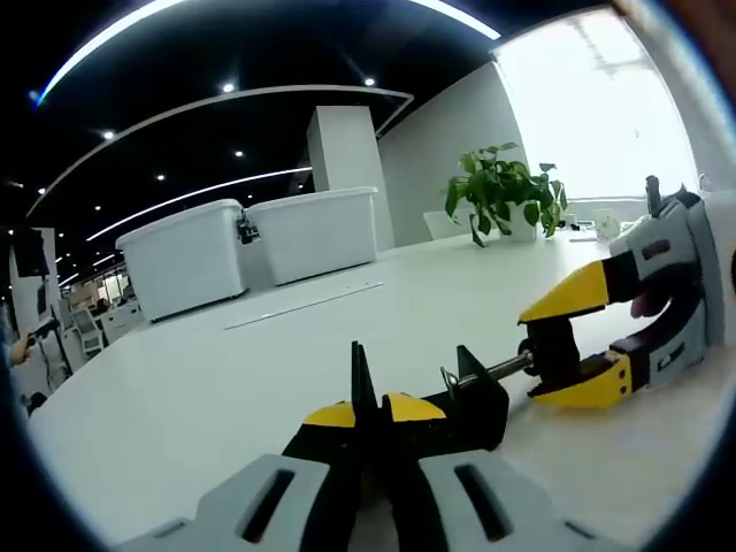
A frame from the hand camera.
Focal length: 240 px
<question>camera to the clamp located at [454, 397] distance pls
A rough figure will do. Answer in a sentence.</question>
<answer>The range from the camera to the clamp located at [454, 397] is 9 centimeters.</answer>
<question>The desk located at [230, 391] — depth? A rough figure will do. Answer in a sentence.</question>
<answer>The depth of the desk located at [230, 391] is 16 centimeters.</answer>
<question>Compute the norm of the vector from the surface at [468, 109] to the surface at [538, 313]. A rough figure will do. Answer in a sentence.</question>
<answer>Taking depth into account, the surface at [468, 109] and the surface at [538, 313] are 314 centimeters apart.</answer>
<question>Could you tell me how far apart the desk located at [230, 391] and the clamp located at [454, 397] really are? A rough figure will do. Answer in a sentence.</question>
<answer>The desk located at [230, 391] and the clamp located at [454, 397] sit about 18 centimeters from each other.</answer>
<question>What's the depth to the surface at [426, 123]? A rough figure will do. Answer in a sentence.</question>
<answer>The range from the camera to the surface at [426, 123] is 295 centimeters.</answer>
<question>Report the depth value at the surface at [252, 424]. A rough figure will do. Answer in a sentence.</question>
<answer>The camera depth at the surface at [252, 424] is 12 centimeters.</answer>
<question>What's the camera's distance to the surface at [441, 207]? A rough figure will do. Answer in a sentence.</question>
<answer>Measured from the camera, the surface at [441, 207] is 323 centimeters away.</answer>
